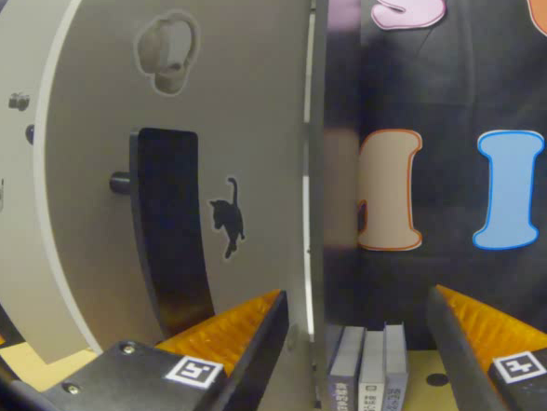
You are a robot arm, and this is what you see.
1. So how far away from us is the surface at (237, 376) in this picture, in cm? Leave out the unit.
8.1
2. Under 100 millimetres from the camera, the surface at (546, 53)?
Nope.
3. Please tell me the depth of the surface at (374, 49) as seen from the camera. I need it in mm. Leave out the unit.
251
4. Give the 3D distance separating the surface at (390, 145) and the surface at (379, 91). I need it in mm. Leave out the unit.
63
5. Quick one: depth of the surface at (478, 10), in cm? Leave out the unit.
18.8
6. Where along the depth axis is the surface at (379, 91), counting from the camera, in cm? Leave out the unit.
25.9
